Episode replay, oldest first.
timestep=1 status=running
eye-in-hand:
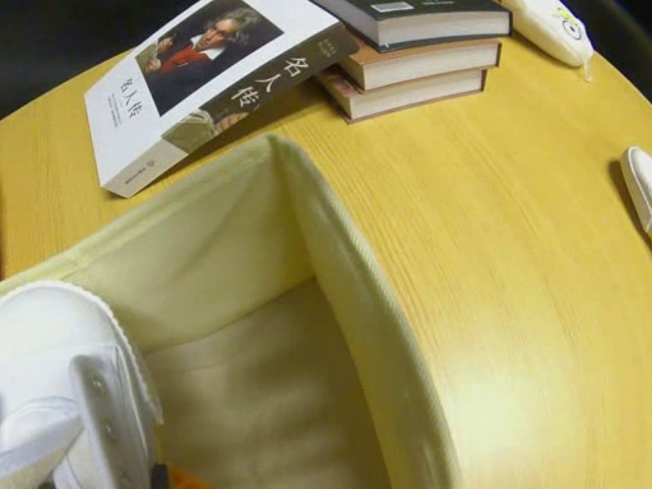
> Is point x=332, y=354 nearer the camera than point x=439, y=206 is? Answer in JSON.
{"value": true}
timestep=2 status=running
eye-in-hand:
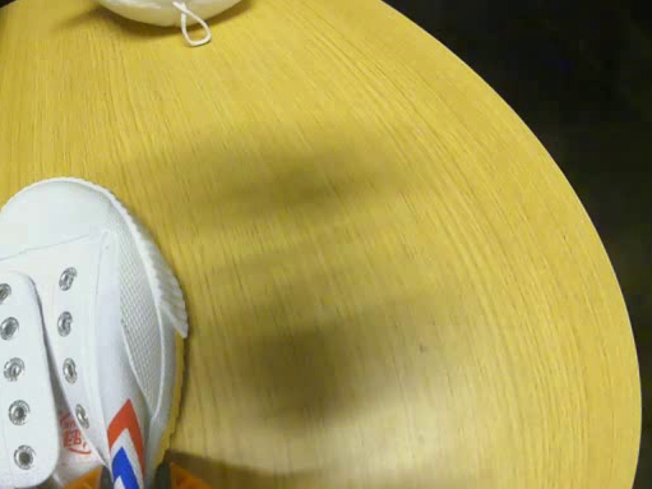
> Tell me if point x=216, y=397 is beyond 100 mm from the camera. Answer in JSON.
{"value": true}
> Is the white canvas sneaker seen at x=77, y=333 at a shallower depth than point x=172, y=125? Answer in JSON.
{"value": true}
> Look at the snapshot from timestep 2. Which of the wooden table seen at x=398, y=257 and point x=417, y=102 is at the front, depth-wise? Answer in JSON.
{"value": "wooden table seen at x=398, y=257"}
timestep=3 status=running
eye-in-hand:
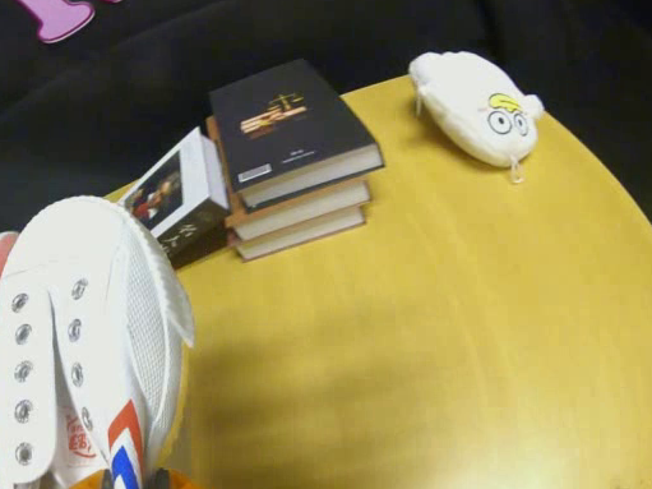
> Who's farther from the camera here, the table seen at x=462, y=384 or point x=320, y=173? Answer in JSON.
{"value": "point x=320, y=173"}
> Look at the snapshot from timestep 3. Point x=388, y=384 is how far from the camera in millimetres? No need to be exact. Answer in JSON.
{"value_mm": 382}
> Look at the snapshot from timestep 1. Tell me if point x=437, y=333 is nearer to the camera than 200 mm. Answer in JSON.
{"value": false}
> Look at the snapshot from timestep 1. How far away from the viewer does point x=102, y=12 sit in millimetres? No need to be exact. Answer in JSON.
{"value_mm": 510}
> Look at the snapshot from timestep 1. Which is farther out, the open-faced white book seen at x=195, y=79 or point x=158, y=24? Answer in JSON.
{"value": "point x=158, y=24"}
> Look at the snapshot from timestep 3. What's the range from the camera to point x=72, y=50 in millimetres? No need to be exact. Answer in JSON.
{"value_mm": 592}
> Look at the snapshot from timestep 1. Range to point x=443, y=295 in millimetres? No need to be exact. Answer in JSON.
{"value_mm": 314}
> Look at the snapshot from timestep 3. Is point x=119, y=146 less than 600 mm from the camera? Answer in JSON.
{"value": false}
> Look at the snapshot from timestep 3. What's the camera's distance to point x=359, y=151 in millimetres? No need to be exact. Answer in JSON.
{"value_mm": 434}
